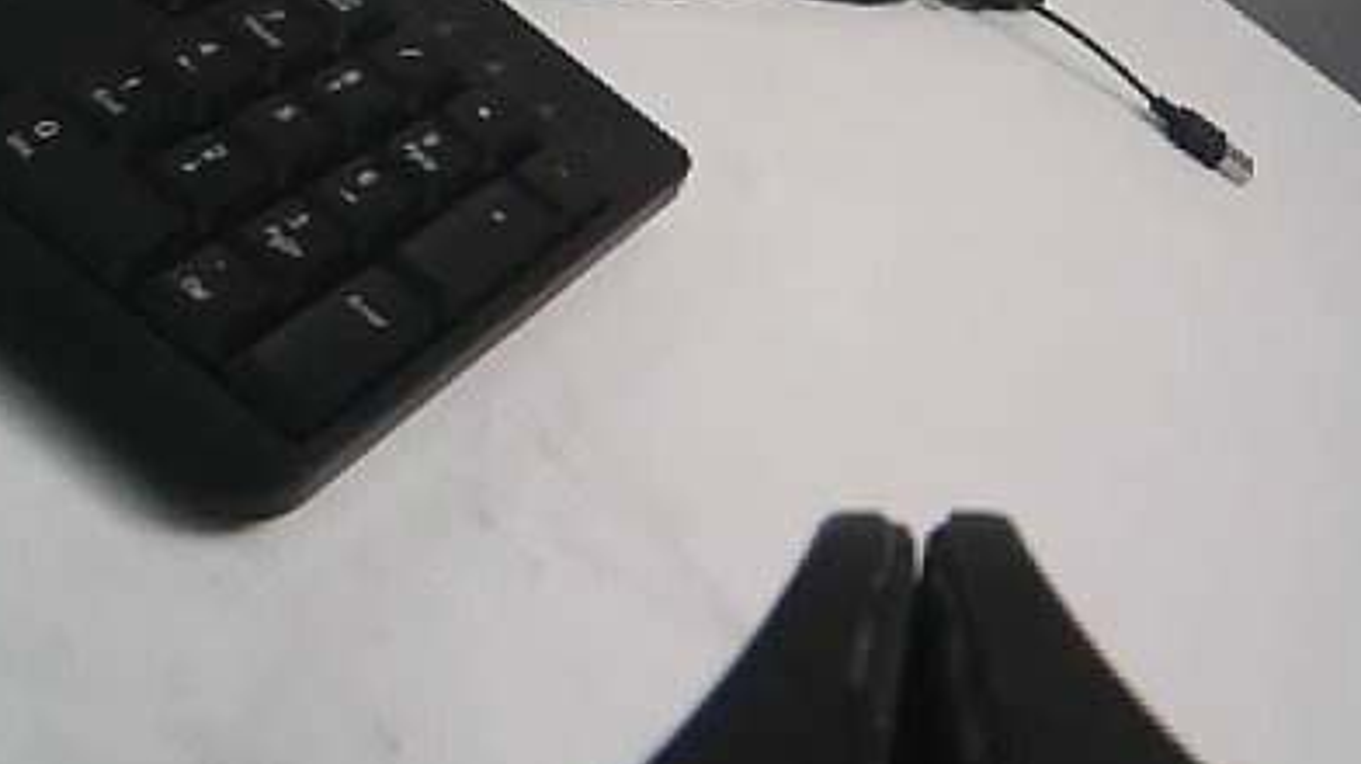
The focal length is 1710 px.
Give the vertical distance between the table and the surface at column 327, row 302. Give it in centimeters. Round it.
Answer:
It's 2 cm up.
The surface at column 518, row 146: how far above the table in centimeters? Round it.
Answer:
Its height is 2 cm.
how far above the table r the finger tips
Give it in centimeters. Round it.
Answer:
I'd estimate 15 cm.
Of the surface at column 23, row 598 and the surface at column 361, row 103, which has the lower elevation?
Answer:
The surface at column 23, row 598 is lower.
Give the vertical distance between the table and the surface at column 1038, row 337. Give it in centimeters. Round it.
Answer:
Its height is 0 cm.
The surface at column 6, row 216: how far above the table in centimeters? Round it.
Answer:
It's 2 cm up.
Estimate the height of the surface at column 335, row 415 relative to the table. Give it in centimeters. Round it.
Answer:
It's 2 cm up.
